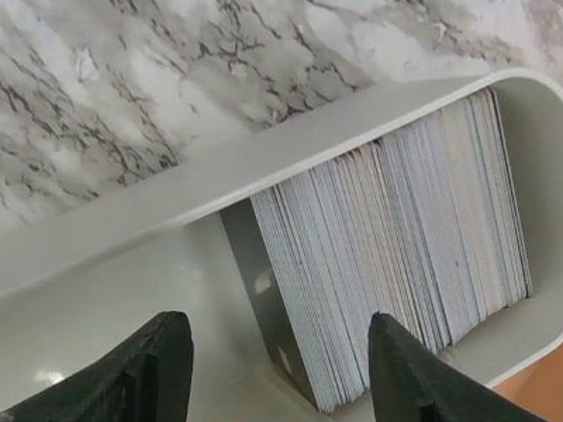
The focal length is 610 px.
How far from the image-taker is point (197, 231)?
0.236m

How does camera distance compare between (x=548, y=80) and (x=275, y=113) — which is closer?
(x=548, y=80)

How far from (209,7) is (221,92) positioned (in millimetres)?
30

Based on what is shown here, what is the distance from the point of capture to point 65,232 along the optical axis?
18.3cm

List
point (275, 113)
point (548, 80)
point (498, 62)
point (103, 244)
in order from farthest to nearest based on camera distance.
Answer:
point (498, 62)
point (275, 113)
point (548, 80)
point (103, 244)

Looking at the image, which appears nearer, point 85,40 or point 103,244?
point 103,244

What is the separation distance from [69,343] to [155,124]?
0.086 m

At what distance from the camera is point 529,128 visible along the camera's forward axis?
21.9cm

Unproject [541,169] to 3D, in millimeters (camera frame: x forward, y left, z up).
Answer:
(222, -95, 15)

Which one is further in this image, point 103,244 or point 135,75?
point 135,75

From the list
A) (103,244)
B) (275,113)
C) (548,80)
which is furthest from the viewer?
(275,113)

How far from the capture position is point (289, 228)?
191 mm

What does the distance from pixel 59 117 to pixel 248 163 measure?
7.2 centimetres

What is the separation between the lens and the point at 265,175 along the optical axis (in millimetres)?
162

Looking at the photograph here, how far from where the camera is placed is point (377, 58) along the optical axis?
0.260 meters

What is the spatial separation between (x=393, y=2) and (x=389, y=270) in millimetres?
119

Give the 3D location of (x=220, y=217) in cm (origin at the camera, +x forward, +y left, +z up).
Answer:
(23.9, 2.4, -0.3)

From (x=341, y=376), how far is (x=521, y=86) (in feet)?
0.378

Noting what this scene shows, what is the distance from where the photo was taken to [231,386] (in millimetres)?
240

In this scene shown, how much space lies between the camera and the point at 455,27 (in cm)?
27.4

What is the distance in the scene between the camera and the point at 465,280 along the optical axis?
0.731 ft

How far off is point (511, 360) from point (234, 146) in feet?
0.411

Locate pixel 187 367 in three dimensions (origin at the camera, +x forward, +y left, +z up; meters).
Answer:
(0.142, 0.022, -0.037)
